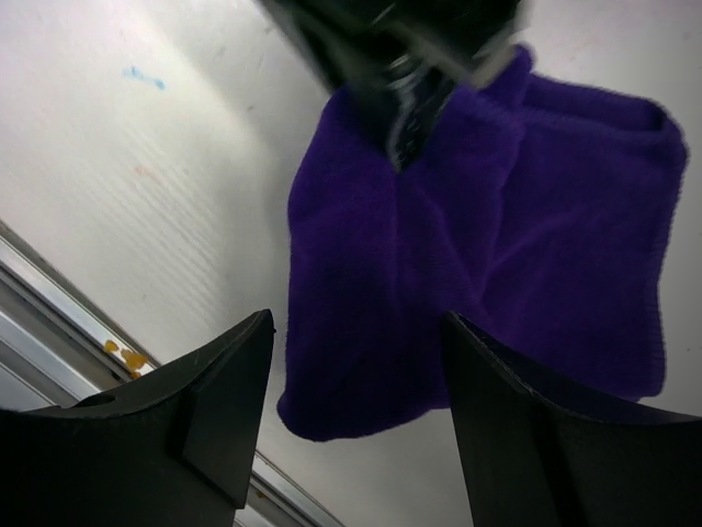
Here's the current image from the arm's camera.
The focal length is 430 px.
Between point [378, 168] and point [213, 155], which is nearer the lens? point [378, 168]
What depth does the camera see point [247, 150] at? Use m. 0.184
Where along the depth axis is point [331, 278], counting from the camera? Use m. 0.159
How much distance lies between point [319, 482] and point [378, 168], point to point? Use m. 0.163
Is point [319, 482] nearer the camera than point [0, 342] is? no
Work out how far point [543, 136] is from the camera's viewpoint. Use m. 0.191
